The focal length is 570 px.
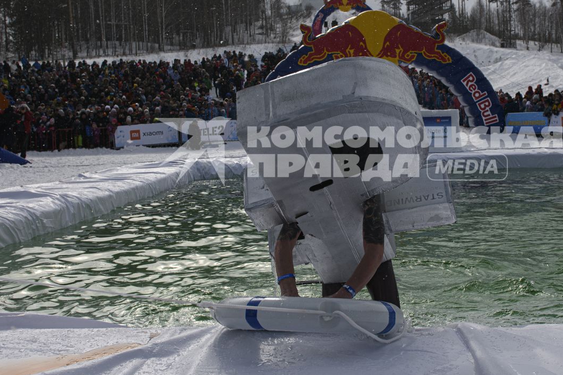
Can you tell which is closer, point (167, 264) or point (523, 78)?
point (167, 264)

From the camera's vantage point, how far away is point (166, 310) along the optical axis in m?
4.08

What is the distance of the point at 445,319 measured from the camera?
359cm

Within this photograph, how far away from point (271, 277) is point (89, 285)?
1.44 metres

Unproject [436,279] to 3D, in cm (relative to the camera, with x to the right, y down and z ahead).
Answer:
(128, 76, 461)

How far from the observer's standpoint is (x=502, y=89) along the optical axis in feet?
124

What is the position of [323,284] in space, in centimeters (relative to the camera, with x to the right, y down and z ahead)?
(24, 53, 316)

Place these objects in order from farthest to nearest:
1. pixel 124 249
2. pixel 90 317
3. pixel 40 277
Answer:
1. pixel 124 249
2. pixel 40 277
3. pixel 90 317

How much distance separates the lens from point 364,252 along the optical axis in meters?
2.64

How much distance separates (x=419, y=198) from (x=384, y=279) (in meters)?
0.46

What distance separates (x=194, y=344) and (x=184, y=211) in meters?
5.89

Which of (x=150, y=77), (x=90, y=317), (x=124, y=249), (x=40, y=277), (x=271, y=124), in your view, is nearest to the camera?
(x=271, y=124)

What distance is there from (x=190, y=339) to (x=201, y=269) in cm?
259

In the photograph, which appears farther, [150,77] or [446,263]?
[150,77]

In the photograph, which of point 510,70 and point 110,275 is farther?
point 510,70

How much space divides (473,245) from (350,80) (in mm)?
3745

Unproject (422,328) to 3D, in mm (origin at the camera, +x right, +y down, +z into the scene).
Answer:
(656, 655, 2610)

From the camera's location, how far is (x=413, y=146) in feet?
8.65

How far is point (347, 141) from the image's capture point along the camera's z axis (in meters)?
2.55

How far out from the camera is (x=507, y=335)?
2.44 metres

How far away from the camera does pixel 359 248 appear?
2.87 metres

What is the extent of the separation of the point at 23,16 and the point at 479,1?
5317 cm

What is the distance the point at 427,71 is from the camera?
13037 mm
